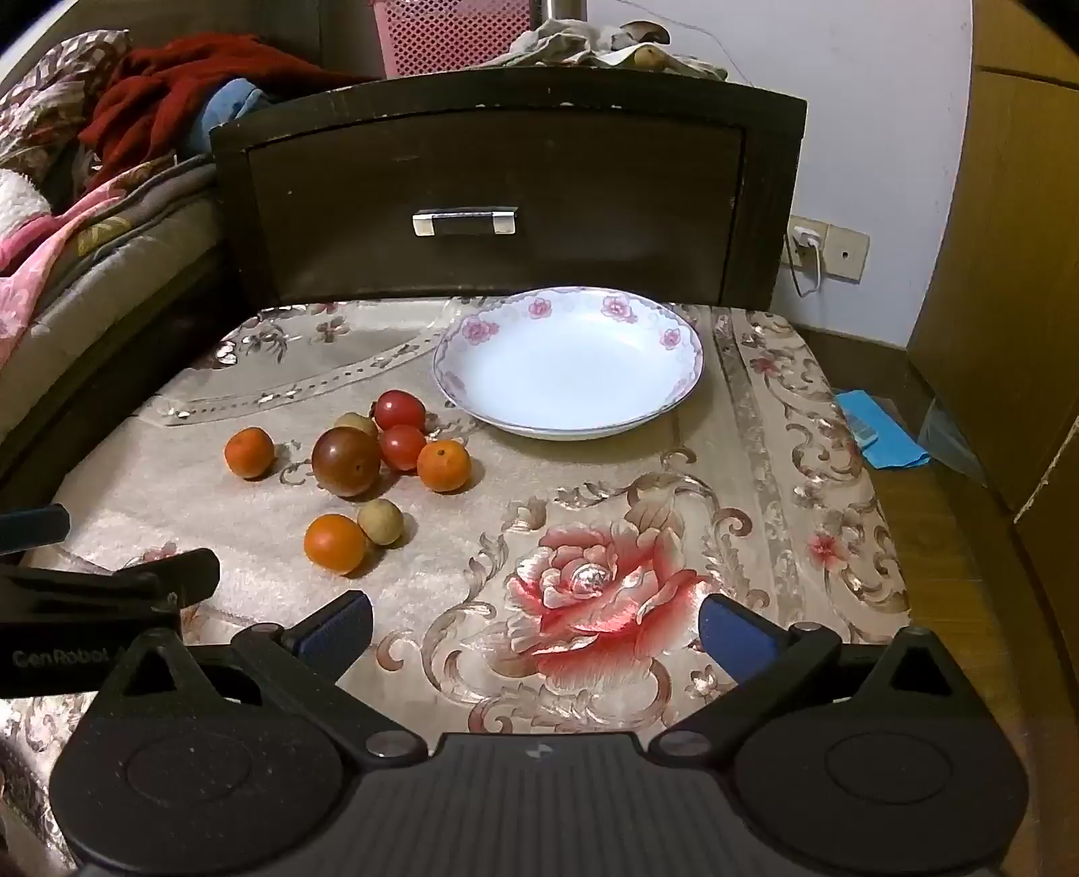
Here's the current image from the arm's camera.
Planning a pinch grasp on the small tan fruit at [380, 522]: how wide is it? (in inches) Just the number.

0.9

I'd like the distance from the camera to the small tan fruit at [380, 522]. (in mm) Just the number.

253

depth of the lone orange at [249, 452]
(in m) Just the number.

0.287

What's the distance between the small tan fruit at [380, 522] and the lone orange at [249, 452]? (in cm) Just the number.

11.8

